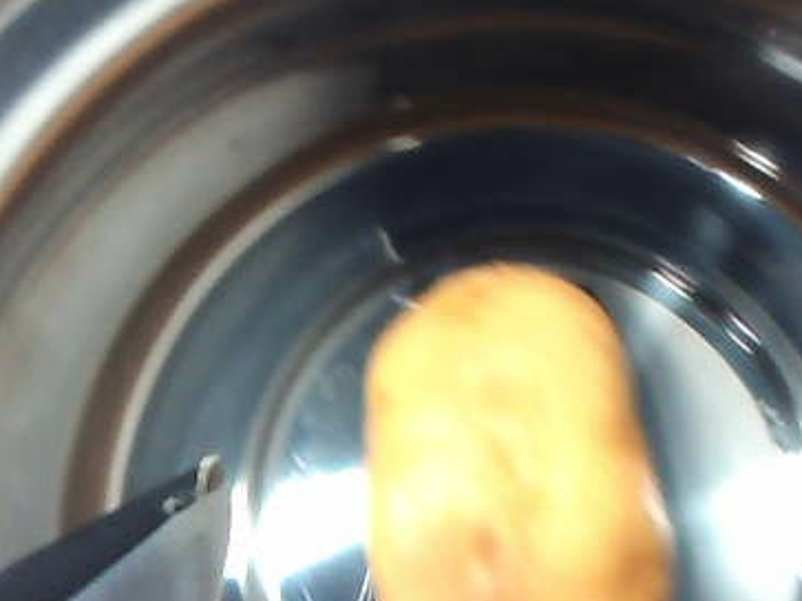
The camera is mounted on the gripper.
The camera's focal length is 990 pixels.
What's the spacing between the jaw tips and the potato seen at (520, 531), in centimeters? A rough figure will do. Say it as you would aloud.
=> Four centimetres
